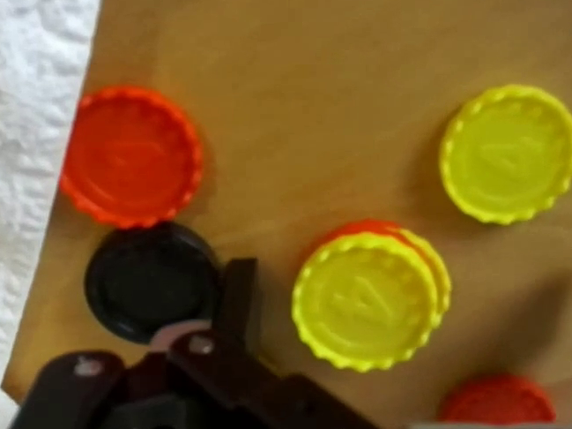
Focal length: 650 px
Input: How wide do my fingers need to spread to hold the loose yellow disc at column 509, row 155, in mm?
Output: Approx. 32 millimeters.
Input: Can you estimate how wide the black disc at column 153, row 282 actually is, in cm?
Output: Approx. 3.2 centimeters.
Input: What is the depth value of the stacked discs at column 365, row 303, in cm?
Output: Approx. 14.6 centimeters.
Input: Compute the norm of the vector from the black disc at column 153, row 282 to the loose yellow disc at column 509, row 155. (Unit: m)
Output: Approx. 0.087 meters.
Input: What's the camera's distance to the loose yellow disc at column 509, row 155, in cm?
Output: Approx. 14.6 centimeters.
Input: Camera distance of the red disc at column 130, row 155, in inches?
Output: Approx. 5.5 inches.
